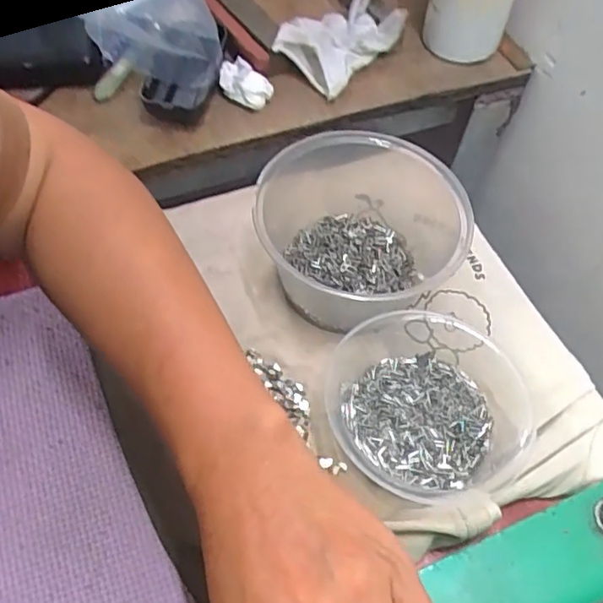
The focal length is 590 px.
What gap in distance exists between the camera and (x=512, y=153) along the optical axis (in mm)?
584

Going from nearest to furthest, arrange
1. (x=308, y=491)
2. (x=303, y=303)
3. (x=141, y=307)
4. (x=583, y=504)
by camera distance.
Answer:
1. (x=308, y=491)
2. (x=141, y=307)
3. (x=583, y=504)
4. (x=303, y=303)

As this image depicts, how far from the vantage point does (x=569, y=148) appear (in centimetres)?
54.5

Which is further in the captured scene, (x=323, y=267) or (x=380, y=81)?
(x=380, y=81)

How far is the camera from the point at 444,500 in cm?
32.7

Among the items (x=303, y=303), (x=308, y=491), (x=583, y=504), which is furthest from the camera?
(x=303, y=303)

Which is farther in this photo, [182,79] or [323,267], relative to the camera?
[182,79]

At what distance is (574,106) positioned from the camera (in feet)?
1.694

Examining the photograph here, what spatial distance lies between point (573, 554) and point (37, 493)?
29.8 cm

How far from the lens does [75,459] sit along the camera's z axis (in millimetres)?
359

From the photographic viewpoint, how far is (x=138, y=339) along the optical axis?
0.867 ft

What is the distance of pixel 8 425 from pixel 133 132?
239 mm

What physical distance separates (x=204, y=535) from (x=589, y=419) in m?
0.280

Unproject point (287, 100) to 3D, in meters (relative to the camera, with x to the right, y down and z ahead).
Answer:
(-0.011, -0.164, 0.485)

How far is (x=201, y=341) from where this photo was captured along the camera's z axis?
264mm

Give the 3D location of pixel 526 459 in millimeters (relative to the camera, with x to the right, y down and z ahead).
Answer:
(139, 98, 365)

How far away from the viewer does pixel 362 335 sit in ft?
1.365

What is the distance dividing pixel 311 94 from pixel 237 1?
99 millimetres

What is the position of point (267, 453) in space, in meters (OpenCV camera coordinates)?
(-0.014, 0.062, 0.243)

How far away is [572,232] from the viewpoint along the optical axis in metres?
0.585

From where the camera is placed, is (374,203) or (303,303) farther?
(374,203)

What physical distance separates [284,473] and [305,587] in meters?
0.048

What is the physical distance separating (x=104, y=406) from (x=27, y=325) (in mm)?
84
